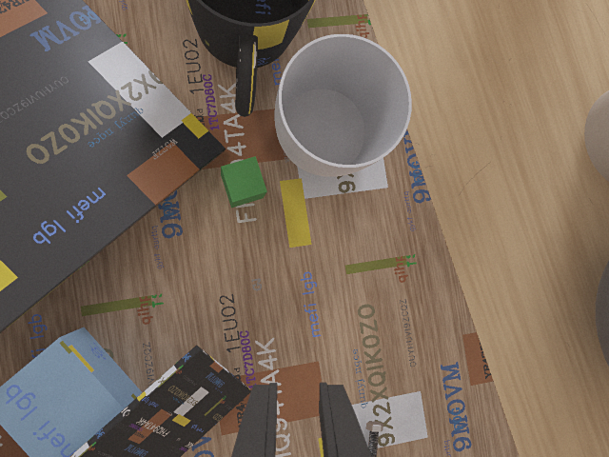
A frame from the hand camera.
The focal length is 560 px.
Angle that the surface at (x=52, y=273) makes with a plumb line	69°
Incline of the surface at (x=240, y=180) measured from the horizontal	0°
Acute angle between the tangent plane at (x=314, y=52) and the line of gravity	1°
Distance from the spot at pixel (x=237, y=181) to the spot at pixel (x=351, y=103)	9.7 cm
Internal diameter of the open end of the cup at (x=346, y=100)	6.8 cm
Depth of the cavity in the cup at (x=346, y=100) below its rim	6.4 cm
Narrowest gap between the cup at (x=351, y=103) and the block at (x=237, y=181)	1.7 cm
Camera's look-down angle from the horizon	80°
